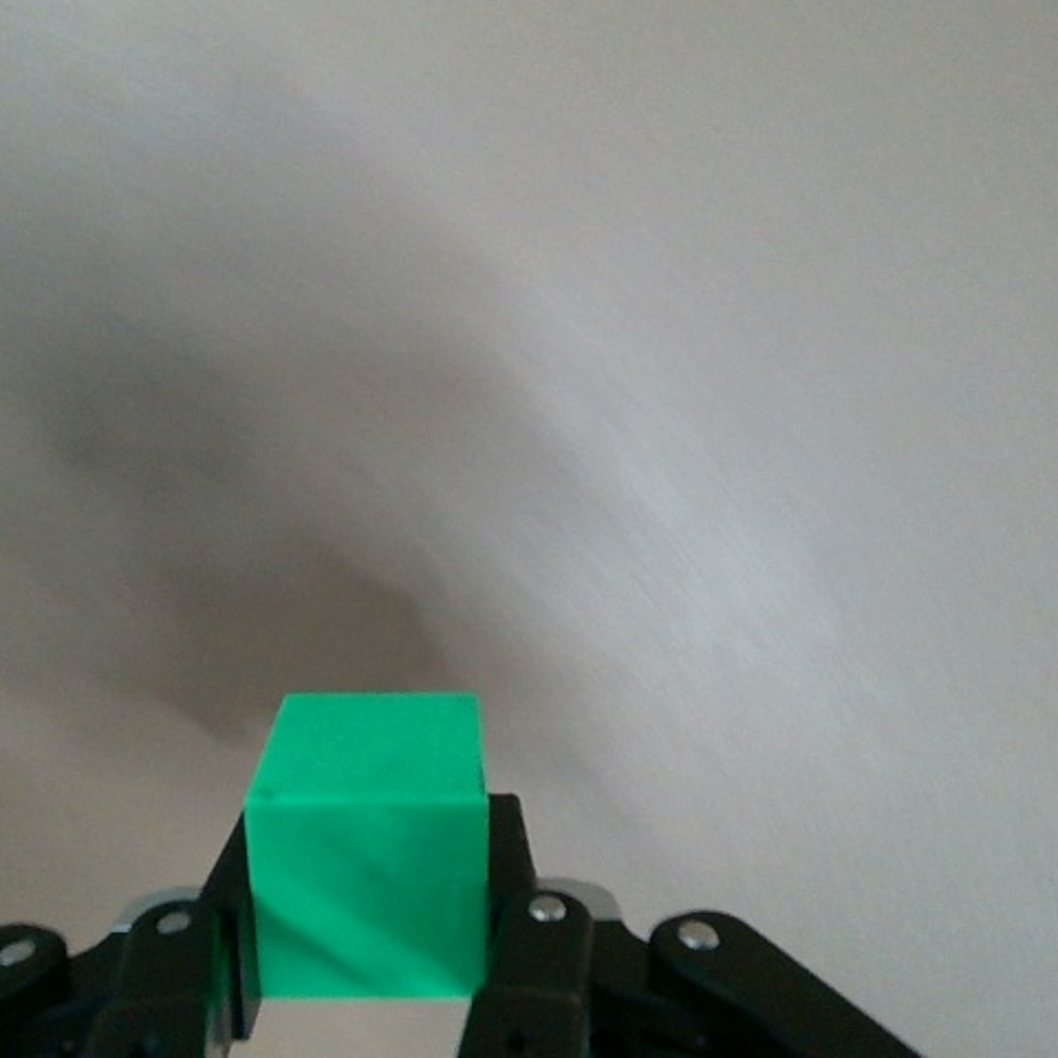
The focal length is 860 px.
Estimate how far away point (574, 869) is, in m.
0.203
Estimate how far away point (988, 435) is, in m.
0.186
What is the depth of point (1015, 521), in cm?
18.9
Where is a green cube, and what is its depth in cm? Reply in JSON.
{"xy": [366, 803], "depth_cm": 12.3}
